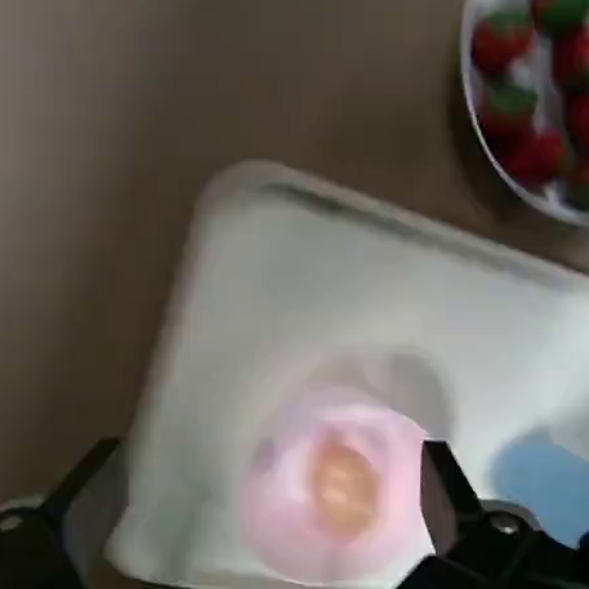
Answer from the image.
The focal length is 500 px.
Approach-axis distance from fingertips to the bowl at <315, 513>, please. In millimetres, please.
141 millimetres.
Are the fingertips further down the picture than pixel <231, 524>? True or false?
False.
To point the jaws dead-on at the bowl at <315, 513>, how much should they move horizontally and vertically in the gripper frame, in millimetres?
13 millimetres right / 109 millimetres down.
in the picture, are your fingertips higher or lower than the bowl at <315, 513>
Higher.
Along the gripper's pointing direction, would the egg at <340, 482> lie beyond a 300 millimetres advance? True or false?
False.
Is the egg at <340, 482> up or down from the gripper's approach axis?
Down.
